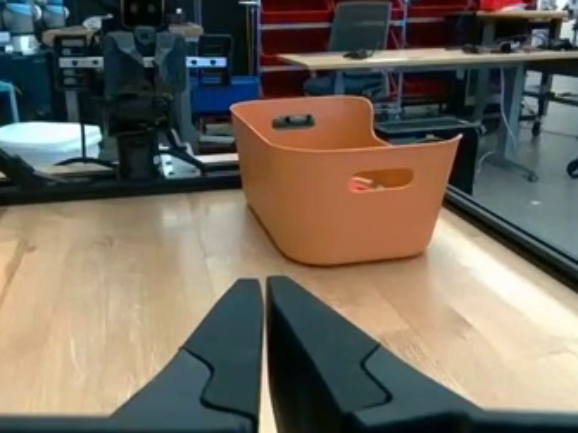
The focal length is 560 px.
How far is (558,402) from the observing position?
37.8 cm

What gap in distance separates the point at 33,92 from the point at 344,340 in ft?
8.76

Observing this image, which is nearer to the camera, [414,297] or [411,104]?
[414,297]

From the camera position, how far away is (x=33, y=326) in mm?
429

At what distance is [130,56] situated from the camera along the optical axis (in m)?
0.51

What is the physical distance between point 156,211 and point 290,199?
0.23 meters

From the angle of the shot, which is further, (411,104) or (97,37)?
(411,104)

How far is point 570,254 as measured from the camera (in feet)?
1.77

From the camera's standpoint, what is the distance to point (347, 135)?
752mm

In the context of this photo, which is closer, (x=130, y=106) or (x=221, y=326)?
(x=221, y=326)

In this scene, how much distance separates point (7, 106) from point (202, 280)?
221.7 cm

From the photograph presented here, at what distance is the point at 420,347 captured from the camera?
1.405ft

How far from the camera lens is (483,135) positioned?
4025 millimetres

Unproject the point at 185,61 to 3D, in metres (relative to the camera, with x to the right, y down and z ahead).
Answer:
(-0.107, -0.160, 0.559)

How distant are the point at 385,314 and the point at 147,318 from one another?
19.4 centimetres

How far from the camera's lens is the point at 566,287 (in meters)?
0.52

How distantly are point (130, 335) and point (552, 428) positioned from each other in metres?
0.42

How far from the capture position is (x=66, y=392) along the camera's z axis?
359mm

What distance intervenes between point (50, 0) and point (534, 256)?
2.74 m

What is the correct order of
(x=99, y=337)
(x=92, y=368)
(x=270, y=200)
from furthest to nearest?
(x=270, y=200)
(x=99, y=337)
(x=92, y=368)

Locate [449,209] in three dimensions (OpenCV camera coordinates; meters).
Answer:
(0.188, -0.009, 0.704)

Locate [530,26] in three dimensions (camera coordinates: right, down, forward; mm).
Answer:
(1545, -1238, 3835)

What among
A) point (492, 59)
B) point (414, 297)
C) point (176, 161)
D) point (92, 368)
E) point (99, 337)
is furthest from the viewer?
point (492, 59)
